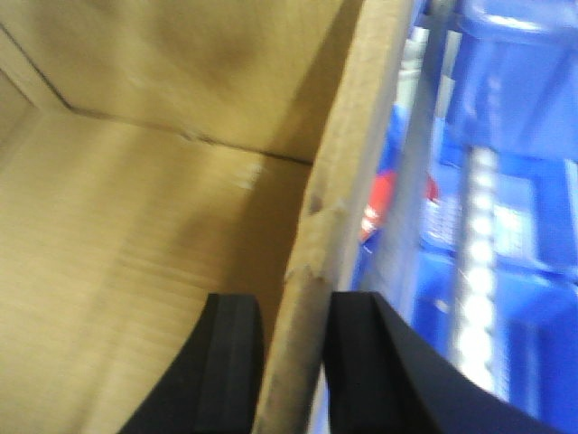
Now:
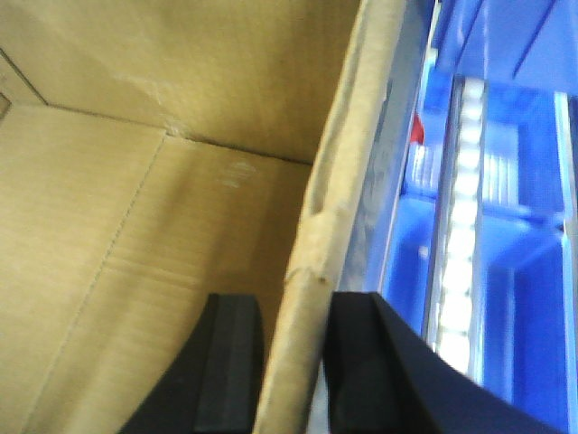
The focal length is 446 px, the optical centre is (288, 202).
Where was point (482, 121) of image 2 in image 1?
[494, 186]
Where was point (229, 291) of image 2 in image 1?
hidden
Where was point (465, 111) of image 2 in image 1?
[477, 177]
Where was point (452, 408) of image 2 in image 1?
on the gripper
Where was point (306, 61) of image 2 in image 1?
hidden
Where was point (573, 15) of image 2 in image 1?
out of view
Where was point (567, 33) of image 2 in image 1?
[574, 104]
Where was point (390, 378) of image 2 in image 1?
on the gripper
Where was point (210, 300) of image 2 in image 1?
on the gripper
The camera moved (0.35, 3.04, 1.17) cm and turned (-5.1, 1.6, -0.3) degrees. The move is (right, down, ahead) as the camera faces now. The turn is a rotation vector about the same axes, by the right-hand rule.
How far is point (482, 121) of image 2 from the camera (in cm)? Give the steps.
Same point in image 1: (494, 186)
Lens distortion: small
Without the rotation = (494, 186) rotated by (5.1, -1.6, 0.3) degrees = (481, 148)
Disparity in y = 148 - 121 = 27 px
Pixels from centre = 148 - 202 = -54 px
Depth = (focal length * move down - pixels from centre * move ahead) / disparity = (446 * 3.04 - (-54) * 1.17) / 27 = (1355.84 - (-63.18)) / 27 = 1419.02 / 27 = 52.6 cm
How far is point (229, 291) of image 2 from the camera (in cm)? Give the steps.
Same point in image 1: hidden, so can't triangulate
Depth ≈ 29.2 cm
